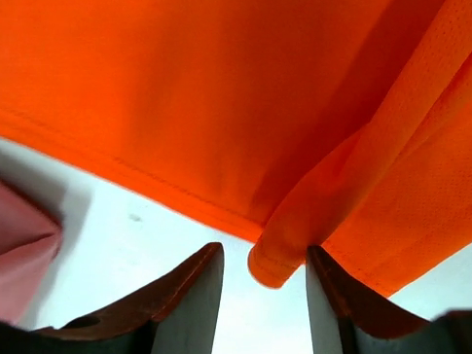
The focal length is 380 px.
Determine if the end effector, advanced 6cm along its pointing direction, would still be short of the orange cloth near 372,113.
Nope
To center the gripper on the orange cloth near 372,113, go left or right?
Right
